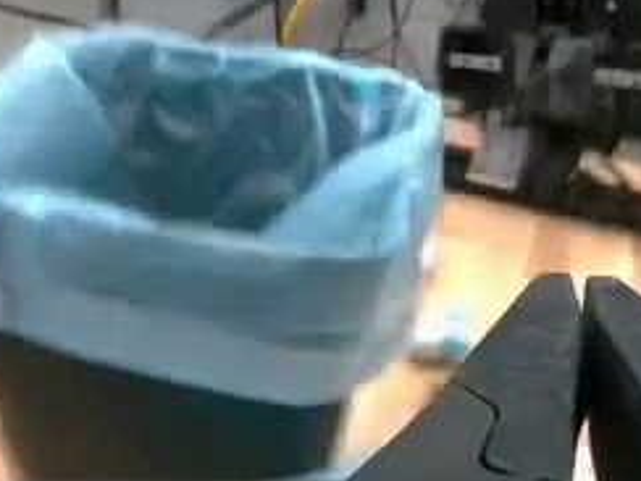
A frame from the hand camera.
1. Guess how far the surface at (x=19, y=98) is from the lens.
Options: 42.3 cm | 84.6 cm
42.3 cm
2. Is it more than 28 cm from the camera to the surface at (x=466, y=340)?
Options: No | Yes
Yes
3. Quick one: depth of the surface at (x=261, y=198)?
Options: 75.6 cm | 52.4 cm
52.4 cm
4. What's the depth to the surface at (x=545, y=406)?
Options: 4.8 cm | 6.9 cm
6.9 cm
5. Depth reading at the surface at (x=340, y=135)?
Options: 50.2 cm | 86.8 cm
50.2 cm
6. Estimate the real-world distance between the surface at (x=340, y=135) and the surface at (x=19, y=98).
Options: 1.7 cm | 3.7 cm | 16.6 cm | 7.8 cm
16.6 cm
